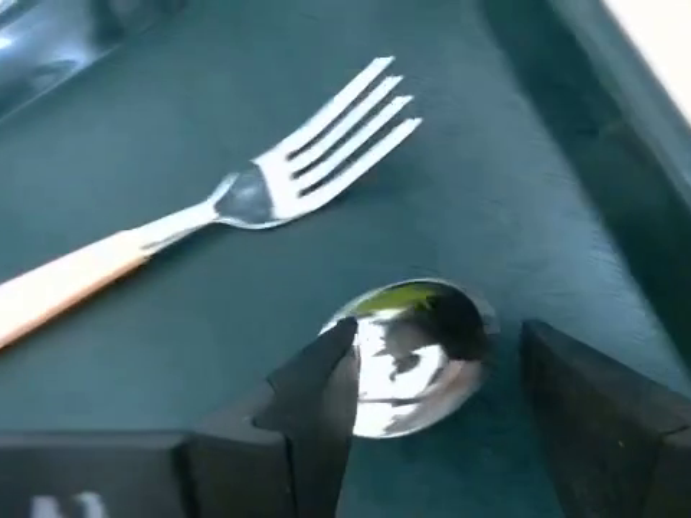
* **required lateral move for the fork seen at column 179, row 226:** Left
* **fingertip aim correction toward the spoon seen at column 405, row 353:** 0.9 centimeters to the left; 0.4 centimeters down
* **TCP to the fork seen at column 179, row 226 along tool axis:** 3.7 centimeters
